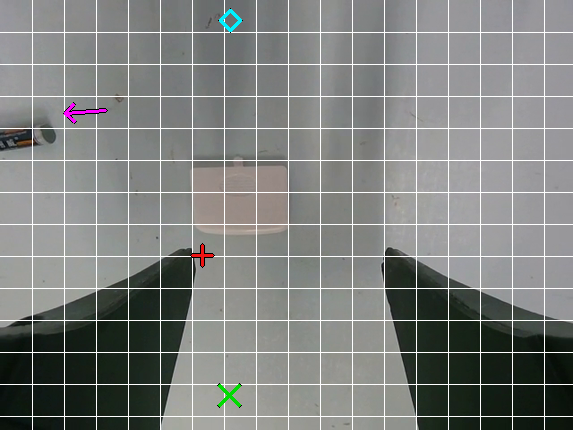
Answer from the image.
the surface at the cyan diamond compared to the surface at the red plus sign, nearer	the surface at the cyan diamond
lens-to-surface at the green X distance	22.6cm
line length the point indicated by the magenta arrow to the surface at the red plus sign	9.9cm
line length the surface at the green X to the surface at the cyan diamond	21.6cm
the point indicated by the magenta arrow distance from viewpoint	17.3cm
